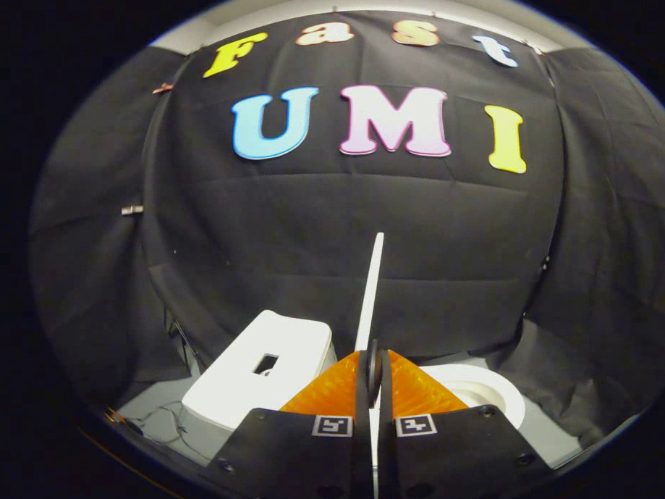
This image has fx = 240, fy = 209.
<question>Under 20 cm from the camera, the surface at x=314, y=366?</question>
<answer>No.</answer>
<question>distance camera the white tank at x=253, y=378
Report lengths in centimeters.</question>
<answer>~31.3 cm.</answer>
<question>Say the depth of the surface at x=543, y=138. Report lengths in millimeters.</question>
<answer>~509 mm.</answer>
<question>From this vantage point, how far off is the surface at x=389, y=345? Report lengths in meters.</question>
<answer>~0.846 m.</answer>
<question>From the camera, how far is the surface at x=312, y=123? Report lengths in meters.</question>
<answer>~0.662 m.</answer>
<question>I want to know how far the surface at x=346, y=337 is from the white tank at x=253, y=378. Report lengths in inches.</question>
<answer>~23.6 in.</answer>
